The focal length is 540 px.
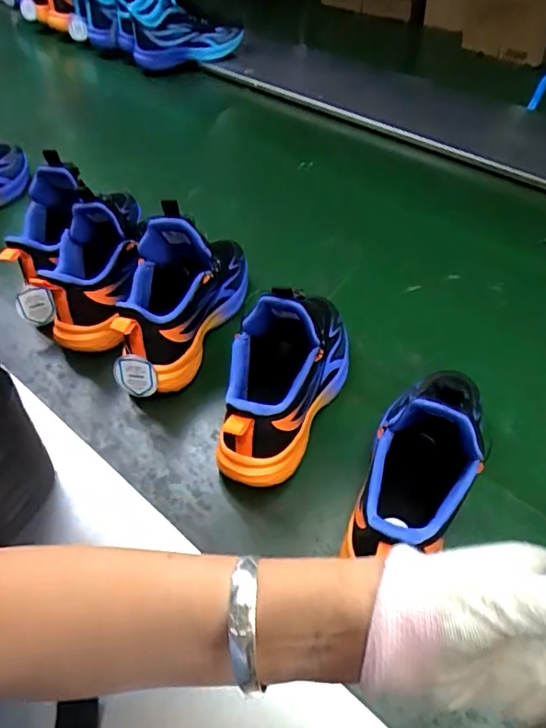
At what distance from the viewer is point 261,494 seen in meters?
0.526

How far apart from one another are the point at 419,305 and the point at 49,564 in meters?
0.569

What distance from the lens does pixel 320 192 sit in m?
0.960

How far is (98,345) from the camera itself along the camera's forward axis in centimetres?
63.6

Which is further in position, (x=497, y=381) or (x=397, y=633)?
(x=497, y=381)

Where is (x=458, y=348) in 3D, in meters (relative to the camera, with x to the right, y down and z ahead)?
(0.231, -0.019, 0.673)

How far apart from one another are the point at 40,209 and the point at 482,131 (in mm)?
1288

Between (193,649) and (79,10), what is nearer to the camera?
(193,649)

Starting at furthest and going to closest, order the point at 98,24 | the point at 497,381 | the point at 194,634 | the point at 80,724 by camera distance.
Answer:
1. the point at 98,24
2. the point at 497,381
3. the point at 80,724
4. the point at 194,634

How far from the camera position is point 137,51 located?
1276mm

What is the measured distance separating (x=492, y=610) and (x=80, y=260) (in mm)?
629

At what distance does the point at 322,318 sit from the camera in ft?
1.953

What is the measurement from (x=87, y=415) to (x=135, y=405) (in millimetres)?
53

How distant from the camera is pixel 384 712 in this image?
0.386 meters

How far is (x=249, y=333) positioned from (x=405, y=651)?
0.341m

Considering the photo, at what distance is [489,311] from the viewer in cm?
70.5

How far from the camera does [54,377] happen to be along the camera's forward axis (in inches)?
24.95

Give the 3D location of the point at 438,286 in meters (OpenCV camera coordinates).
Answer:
(0.222, -0.103, 0.725)

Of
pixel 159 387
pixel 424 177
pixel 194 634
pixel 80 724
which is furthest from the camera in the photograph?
pixel 424 177

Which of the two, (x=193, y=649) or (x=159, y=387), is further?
(x=159, y=387)

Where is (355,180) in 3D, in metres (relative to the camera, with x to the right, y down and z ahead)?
(0.148, -0.326, 0.974)

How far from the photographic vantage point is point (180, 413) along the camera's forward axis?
607mm

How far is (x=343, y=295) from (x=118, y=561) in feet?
1.701
